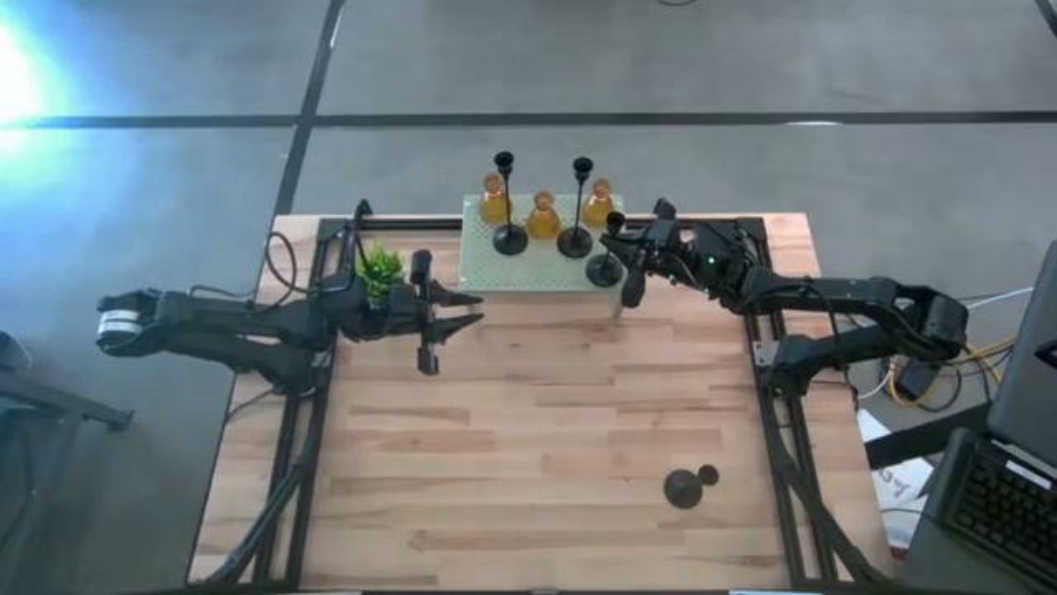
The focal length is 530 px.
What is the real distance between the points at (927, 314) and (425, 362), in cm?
67.6
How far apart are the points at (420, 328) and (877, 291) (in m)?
0.628
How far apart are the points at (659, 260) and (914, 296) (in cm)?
34.5
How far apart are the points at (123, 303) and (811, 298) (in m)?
0.956
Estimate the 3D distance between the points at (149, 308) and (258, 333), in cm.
15.1
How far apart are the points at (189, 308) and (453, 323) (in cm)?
35.4
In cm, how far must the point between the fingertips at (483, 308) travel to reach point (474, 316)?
2.0
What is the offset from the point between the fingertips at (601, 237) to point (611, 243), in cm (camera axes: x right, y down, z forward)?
1.4, 1.3, -1.9
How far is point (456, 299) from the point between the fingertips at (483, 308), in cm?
4.1
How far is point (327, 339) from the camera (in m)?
0.755
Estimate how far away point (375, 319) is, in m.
0.768
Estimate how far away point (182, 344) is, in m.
0.769
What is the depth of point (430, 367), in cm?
74.1
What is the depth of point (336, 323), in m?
0.746
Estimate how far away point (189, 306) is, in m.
0.707
